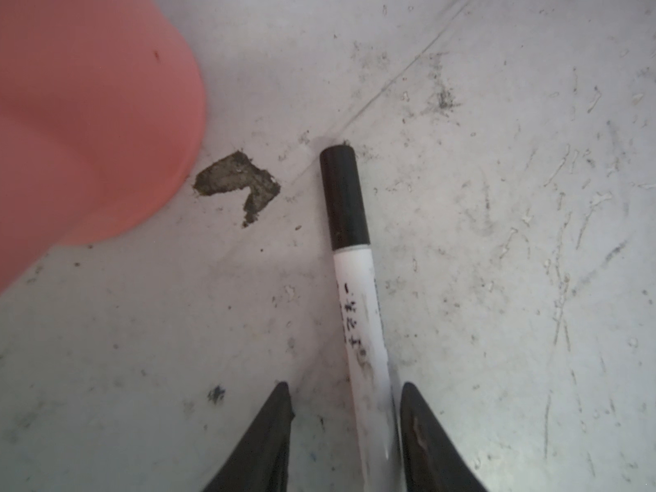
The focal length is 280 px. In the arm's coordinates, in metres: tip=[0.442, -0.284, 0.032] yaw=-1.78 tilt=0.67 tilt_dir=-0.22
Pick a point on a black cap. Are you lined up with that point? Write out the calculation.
Black cap: pixel (345, 199)
Where the gripper would land if lowered vertically: (346, 397)
Gap right in the image ~ 0.001 m
Gap up in the image ~ 0.065 m
Image right, in the arm's axes = (cos(yaw), sin(yaw)) = (cos(-1.78), sin(-1.78)) = (-0.208, -0.978)
Image up, in the arm's axes = (-sin(yaw), cos(yaw)) = (0.978, -0.208)
Move = gap right * image right + gap up * image up = 0.001 * (-0.208, -0.978) + 0.065 * (0.978, -0.208) = (0.063, -0.014) m
New position = tip + move = (0.442, -0.284) + (0.063, -0.014) = (0.505, -0.298) m
Distance to move = sqrt(0.063**2 + (-0.014)**2) = 0.065 m
Lined up (within 0.02 m)? 0.065 >= 0.02, so no
